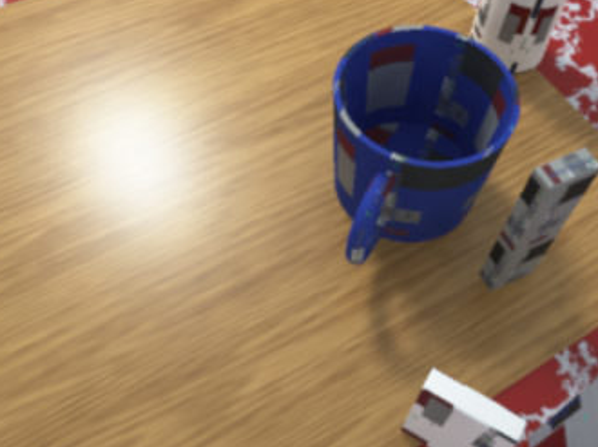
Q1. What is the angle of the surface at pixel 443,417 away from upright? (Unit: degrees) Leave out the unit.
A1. 0

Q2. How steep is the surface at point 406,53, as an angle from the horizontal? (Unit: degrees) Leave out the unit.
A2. 86

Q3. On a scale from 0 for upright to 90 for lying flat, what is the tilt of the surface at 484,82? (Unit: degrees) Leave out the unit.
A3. 4

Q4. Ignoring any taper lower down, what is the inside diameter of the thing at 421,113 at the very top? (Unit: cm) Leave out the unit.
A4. 9.1

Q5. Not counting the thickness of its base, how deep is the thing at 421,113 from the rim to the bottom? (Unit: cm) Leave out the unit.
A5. 7.3

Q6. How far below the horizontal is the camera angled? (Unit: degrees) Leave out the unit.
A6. 58

